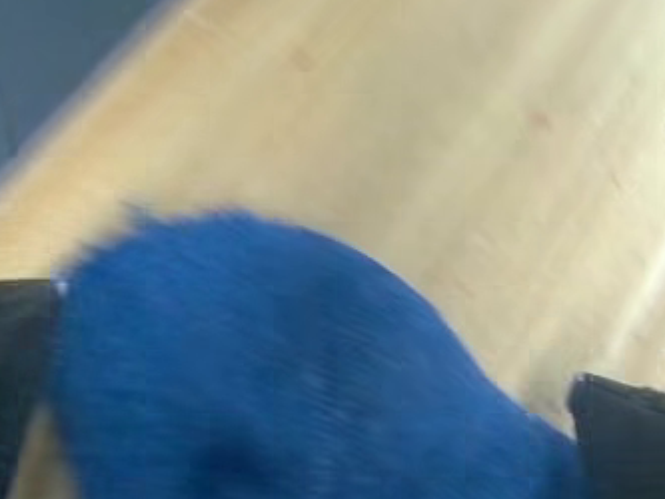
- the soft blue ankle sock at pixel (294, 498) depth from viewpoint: 9 cm
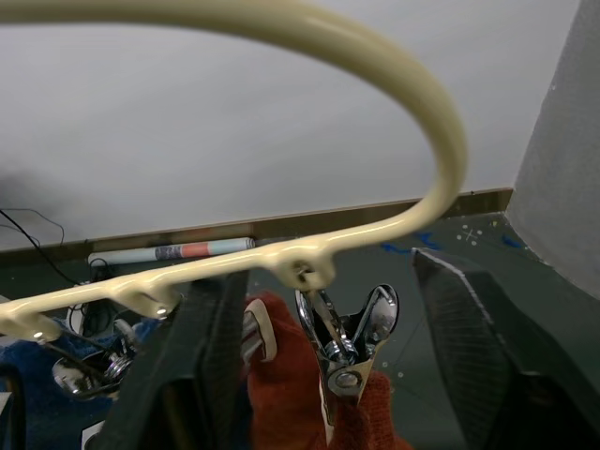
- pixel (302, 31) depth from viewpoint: 6 cm
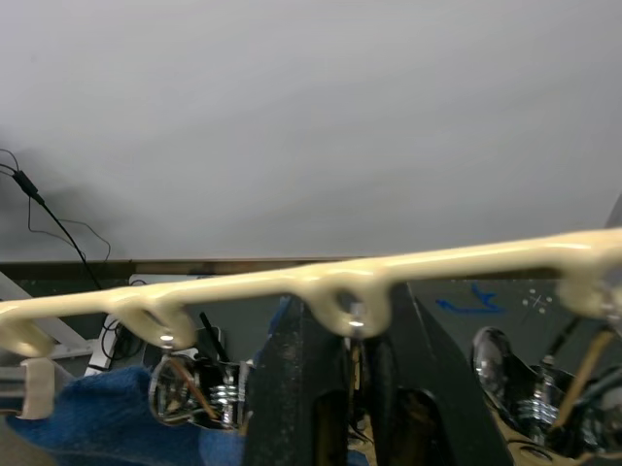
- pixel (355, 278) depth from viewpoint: 7 cm
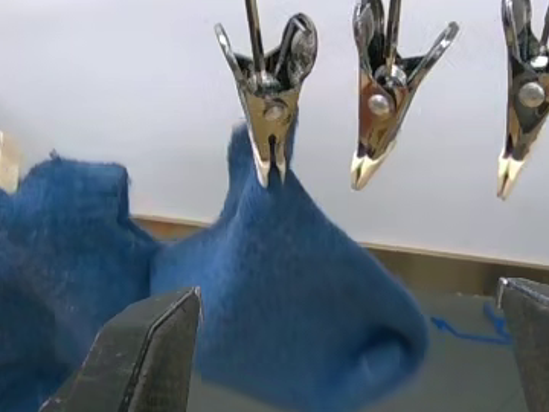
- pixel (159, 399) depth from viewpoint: 8 cm
